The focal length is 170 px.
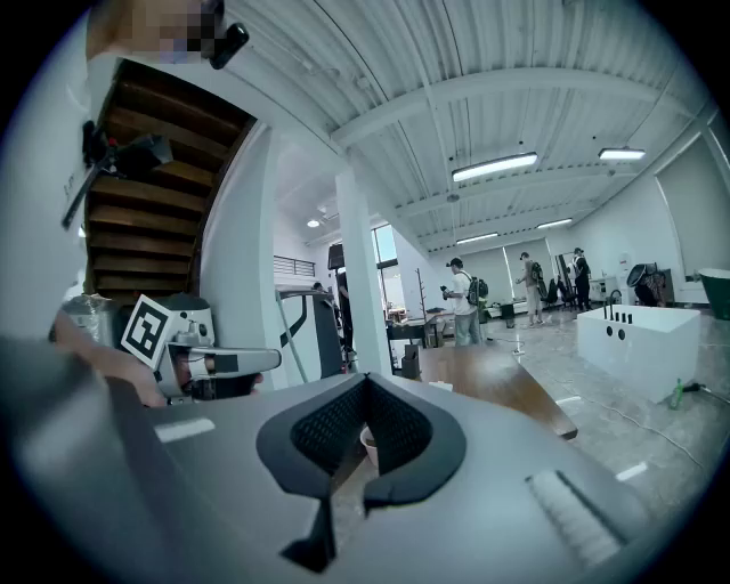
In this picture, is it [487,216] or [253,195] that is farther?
[487,216]

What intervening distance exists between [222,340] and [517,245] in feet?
20.468

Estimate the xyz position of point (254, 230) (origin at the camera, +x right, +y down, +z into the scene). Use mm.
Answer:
(-675, -353, 891)

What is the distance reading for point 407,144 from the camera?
5.261 feet

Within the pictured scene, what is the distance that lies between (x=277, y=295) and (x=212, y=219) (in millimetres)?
1665

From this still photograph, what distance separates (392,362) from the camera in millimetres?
1871

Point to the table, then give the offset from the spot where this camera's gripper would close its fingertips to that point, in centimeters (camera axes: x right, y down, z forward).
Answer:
[502,383], offset (54.5, 32.3, 43.0)

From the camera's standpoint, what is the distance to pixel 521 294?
3.817 meters

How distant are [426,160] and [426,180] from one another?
1.433 feet

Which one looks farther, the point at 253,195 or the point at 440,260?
the point at 440,260

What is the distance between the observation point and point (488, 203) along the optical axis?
2.864 metres

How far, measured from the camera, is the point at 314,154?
1.349 meters

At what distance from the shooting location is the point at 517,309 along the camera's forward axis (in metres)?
3.859

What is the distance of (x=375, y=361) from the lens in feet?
4.606

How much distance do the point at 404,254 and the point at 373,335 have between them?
4.363 m

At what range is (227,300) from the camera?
3.598 feet

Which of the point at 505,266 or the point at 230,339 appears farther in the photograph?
the point at 505,266

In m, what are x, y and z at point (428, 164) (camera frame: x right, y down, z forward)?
(0.807, -1.685, 1.950)
